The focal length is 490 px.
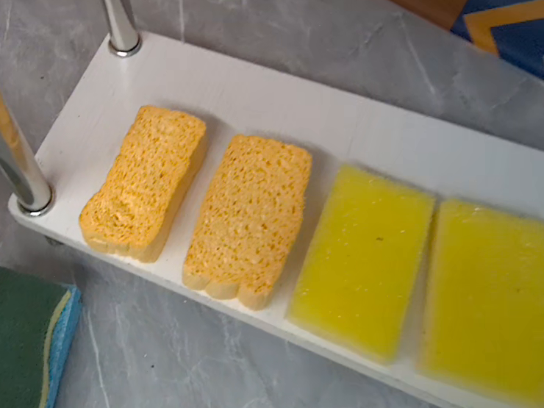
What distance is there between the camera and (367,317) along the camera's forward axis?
1.090 ft

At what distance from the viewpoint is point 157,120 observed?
0.362 metres

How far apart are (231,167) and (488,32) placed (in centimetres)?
35.7

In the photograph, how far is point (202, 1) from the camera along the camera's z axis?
21.71 inches

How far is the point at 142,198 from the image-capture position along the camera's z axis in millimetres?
335

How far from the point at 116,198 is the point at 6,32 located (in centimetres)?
30.8

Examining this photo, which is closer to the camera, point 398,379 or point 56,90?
point 398,379

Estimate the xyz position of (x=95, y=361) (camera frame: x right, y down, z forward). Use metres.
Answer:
(-0.143, 0.118, 0.377)

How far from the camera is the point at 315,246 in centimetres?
35.0

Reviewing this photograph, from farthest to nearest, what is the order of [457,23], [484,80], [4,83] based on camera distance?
[457,23] → [484,80] → [4,83]

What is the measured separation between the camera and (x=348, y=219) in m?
0.359

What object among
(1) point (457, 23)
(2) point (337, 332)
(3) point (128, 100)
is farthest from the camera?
(1) point (457, 23)

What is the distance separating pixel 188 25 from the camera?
1.751 feet

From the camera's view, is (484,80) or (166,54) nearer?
(166,54)

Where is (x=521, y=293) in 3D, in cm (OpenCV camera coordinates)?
(15.0, 5.3, 35.4)

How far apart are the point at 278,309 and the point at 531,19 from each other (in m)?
0.383

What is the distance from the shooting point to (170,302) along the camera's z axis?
40.5 cm

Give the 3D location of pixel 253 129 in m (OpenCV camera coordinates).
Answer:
(-0.019, -0.057, 0.408)

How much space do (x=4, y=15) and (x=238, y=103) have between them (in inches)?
12.37

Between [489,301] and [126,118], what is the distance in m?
0.287

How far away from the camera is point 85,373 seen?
37.2cm

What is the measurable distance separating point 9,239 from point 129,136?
0.524 ft

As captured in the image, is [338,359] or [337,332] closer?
[337,332]
